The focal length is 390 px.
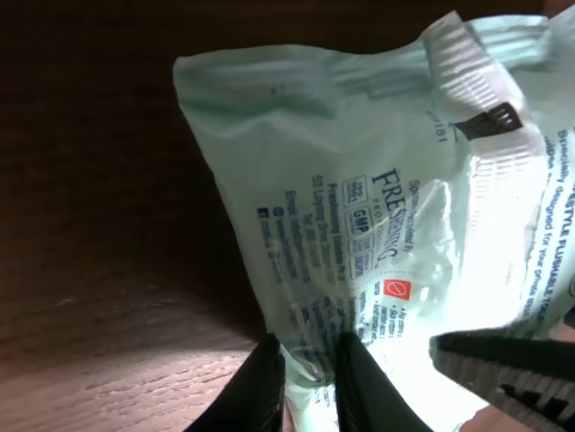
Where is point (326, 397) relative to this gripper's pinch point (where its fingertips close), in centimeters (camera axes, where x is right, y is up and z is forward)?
(0.7, -1.4, 0.8)

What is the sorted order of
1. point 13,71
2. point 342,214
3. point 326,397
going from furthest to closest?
point 326,397 > point 342,214 > point 13,71

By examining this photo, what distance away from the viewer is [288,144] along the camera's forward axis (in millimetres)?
73

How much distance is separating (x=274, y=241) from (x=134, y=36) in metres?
0.044

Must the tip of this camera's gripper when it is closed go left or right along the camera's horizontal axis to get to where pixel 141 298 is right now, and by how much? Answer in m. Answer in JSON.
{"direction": "left", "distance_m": 0.034}

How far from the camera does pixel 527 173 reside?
82 mm

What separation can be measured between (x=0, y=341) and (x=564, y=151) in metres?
0.120

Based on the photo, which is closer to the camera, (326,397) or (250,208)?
(250,208)

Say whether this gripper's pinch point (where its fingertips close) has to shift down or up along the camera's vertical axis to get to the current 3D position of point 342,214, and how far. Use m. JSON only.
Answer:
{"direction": "up", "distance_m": 0.034}

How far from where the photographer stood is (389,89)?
3.08 inches

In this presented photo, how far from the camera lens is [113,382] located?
3.50 inches

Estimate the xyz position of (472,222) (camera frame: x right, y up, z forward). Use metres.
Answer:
(0.044, -0.002, 0.089)

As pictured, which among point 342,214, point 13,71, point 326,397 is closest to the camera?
point 13,71

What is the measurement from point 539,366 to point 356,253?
4.4 centimetres

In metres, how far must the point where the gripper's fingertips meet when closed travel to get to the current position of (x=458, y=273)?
0.044

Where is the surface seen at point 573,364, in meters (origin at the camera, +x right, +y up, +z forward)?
(0.056, -0.029, 0.073)

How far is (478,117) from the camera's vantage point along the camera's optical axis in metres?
0.079

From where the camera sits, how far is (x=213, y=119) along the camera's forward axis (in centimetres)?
7.0

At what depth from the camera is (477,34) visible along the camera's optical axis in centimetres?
7.9

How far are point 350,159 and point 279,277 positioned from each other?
3.0 centimetres

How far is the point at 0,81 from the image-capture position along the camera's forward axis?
0.190 feet

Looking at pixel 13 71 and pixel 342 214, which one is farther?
pixel 342 214

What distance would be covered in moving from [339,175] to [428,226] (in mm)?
26

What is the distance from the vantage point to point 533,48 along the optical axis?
83 millimetres

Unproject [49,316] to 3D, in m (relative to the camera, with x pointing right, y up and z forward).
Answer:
(-0.046, -0.019, 0.076)

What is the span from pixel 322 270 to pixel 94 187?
4.8 cm
